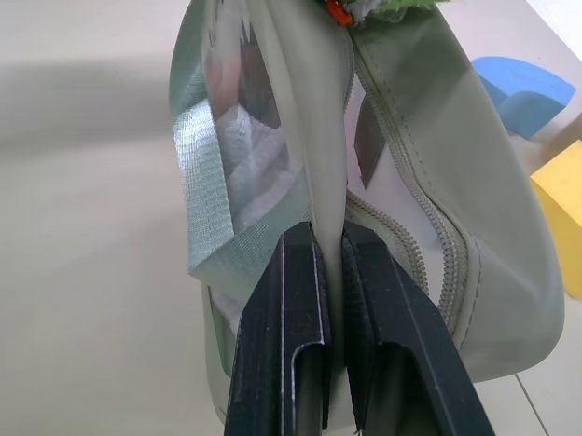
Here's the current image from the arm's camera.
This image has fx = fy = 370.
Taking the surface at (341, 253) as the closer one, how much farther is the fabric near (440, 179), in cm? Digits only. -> 2.7
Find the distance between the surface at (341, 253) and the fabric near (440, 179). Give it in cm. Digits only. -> 4.6
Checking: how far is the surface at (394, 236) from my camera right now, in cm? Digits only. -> 8.9
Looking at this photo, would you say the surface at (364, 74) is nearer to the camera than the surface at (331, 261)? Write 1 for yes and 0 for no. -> 0
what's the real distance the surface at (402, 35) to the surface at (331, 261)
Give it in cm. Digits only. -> 8.5
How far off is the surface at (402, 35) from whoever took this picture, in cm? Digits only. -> 12.0
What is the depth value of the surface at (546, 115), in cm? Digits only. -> 36.3
